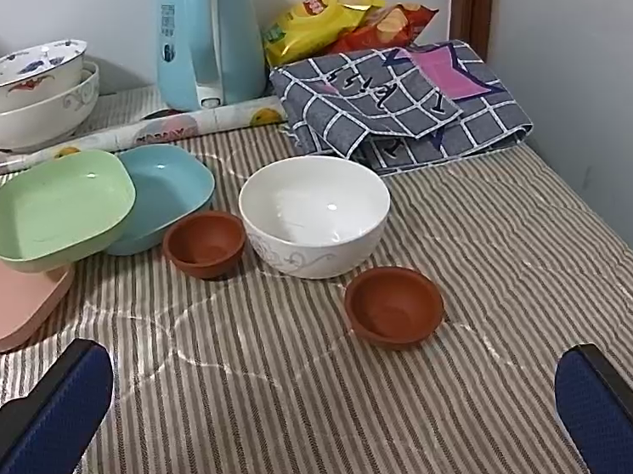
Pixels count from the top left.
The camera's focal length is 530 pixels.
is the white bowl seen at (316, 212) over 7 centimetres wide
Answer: Yep.
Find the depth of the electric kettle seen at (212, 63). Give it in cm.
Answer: 57.7 centimetres.
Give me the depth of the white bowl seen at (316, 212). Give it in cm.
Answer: 46.9 centimetres.
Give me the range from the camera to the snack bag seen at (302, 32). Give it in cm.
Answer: 69.4 centimetres.
